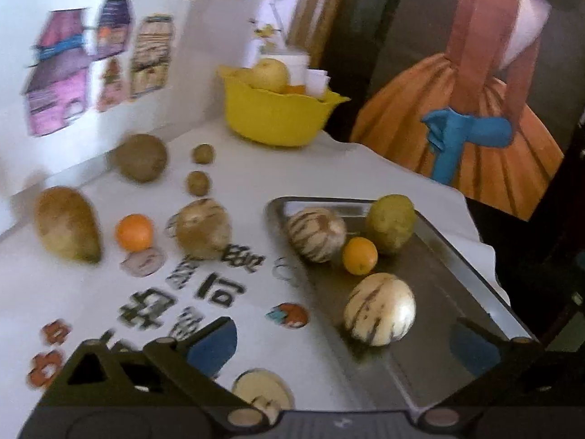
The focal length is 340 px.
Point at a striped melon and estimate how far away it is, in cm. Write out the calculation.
Position in the image: (379, 314)
Opposite edges: (366, 342), (396, 277)
Apparent span = sqrt((396 - 366)**2 + (342 - 277)**2) = 72 px
Actual span ~ 5.1 cm
Distance from the camera = focal length * actual span / apparent span = 340 * 5.1 / 72 = 24.1 cm
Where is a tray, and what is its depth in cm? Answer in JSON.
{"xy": [414, 373], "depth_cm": 23.1}
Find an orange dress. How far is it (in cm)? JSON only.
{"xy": [509, 179], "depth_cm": 86.6}
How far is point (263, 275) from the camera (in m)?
0.273
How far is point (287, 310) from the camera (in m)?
0.248
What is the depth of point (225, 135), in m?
0.500
